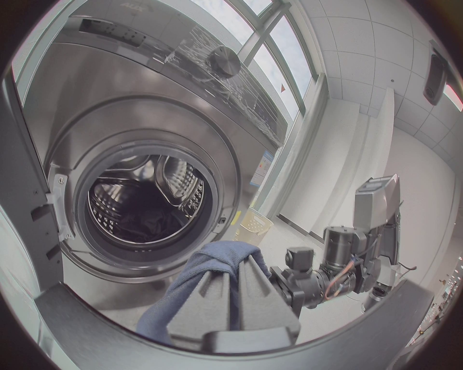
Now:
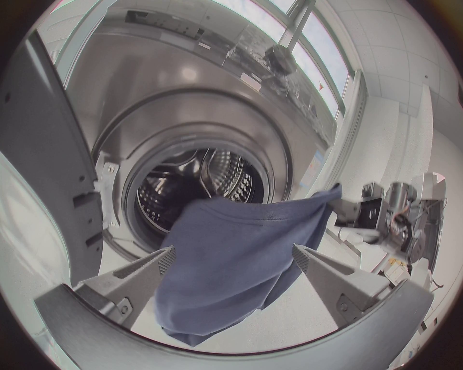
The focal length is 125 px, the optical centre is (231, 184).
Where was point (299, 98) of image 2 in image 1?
[242, 100]
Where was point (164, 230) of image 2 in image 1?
[120, 239]
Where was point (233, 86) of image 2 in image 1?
[171, 91]
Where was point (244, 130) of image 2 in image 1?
[185, 134]
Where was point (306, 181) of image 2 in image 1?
[257, 180]
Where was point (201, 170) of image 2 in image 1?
[156, 175]
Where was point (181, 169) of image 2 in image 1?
[136, 174]
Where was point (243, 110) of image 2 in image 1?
[183, 115]
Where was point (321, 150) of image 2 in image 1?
[271, 150]
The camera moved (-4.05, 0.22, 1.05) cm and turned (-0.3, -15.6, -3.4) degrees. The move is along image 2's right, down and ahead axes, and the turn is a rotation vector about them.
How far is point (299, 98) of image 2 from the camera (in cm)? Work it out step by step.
Same point in image 1: (242, 100)
Lens distortion: too large to triangulate
Depth ≈ 19.6 cm
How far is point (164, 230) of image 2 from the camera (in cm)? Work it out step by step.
Same point in image 1: (120, 239)
Lens distortion: too large to triangulate
Depth ≈ 31.7 cm
